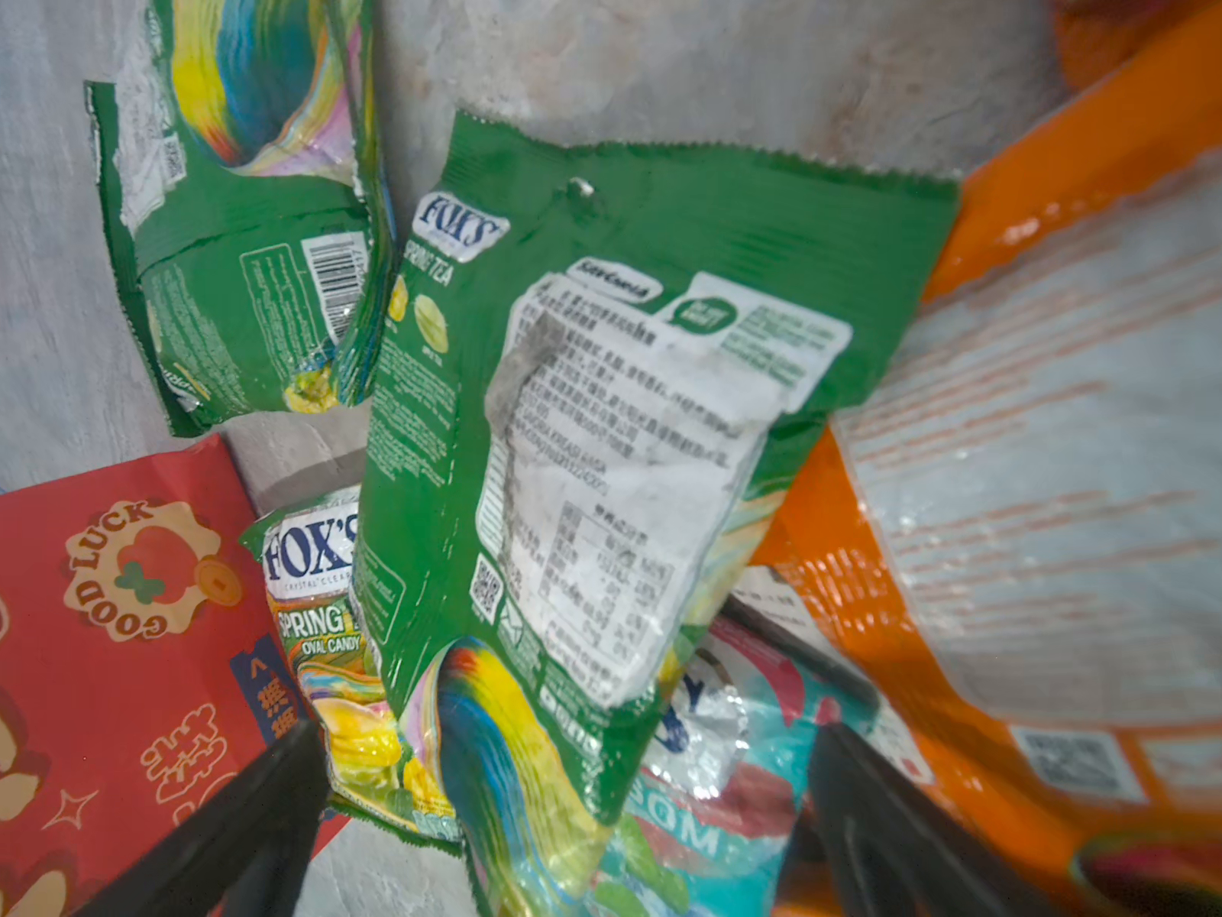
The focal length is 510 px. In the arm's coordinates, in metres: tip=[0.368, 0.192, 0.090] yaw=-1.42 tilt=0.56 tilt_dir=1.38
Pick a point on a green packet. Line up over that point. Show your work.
Green packet: pixel (646, 307)
Going straight down, the gripper lands at: (583, 723)
Error right in the image ≈ 0.002 m
Error up in the image ≈ 0.074 m
Image right, in the arm's axes = (cos(yaw), sin(yaw)) = (cos(-1.42), sin(-1.42)) = (0.150, -0.989)
Image up, in the arm's axes = (-sin(yaw), cos(yaw)) = (0.989, 0.150)
Move = error right × image right + error up × image up = 0.002 × (0.150, -0.989) + 0.074 × (0.989, 0.150) = (0.073, 0.009) m
New position = tip + move = (0.368, 0.192) + (0.073, 0.009) = (0.441, 0.201) m
Length of the move = √(0.073² + 0.009²) = 0.074 m
Already lined up (within 0.02 m)? 0.074 ≥ 0.02, so no
